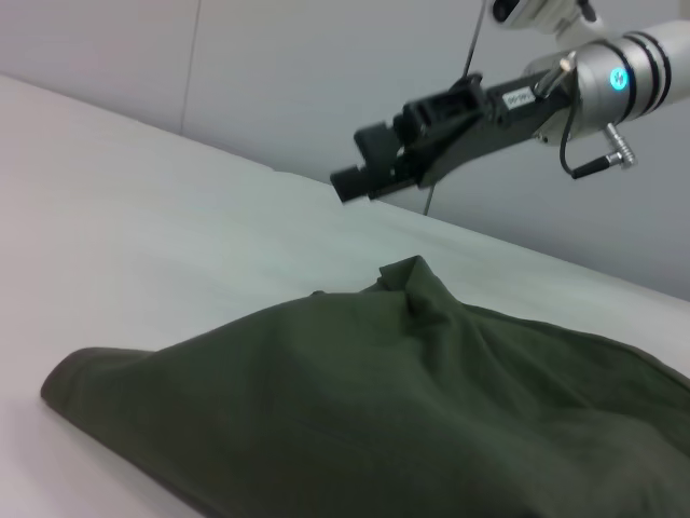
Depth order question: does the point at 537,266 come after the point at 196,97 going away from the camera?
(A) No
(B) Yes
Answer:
A
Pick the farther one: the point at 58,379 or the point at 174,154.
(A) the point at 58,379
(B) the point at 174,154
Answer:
B
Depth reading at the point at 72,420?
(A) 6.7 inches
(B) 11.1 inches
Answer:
B
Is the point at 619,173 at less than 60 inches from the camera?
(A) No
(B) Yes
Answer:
B
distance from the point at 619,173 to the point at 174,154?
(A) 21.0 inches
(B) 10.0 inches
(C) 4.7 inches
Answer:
A
